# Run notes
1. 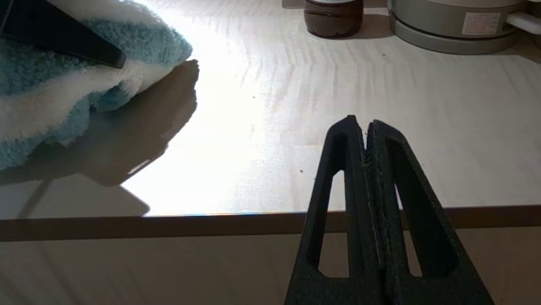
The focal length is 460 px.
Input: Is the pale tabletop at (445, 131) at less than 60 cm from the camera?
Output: yes
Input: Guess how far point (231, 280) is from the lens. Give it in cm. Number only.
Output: 32.6
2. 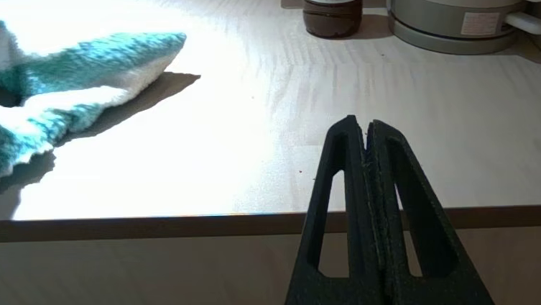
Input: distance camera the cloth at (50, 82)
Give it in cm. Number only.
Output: 37.8
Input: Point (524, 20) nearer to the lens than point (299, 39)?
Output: yes
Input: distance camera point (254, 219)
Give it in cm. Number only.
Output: 29.1
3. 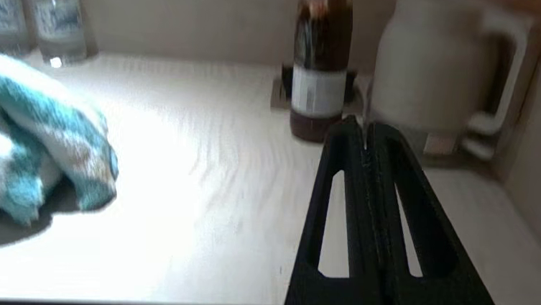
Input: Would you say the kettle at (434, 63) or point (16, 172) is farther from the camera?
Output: kettle at (434, 63)
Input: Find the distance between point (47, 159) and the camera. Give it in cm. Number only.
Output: 42.2
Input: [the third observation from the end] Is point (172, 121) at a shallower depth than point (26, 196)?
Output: no
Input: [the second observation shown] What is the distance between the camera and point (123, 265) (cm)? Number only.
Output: 32.0
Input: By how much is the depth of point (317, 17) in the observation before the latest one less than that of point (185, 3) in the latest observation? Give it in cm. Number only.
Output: 27.9
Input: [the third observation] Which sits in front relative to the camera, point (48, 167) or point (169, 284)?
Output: point (169, 284)
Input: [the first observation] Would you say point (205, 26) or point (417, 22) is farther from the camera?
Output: point (205, 26)
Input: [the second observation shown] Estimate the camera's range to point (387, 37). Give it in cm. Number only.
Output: 47.9
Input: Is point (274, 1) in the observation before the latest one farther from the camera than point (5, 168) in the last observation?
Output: yes
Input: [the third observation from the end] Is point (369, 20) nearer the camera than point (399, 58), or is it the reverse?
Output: point (399, 58)
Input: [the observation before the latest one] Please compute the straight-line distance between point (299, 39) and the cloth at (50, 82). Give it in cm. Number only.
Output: 23.4
